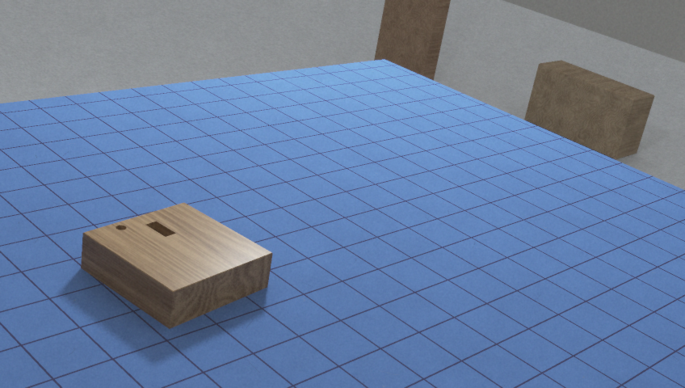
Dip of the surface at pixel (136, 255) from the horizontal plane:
0°
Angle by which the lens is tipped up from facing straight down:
66°
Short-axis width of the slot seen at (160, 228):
1cm
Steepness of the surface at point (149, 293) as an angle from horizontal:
90°
